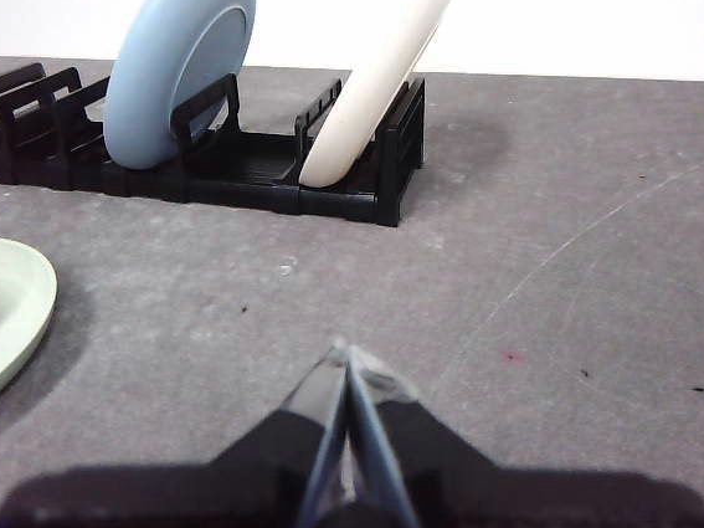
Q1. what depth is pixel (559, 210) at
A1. 43.2 cm.

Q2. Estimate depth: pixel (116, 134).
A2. 40.4 cm.

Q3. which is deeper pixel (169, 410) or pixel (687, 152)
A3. Pixel (687, 152).

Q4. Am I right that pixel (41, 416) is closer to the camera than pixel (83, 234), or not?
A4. Yep.

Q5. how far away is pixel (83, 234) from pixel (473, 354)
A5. 30.8 cm.

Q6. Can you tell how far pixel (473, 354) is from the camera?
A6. 30.7 cm.

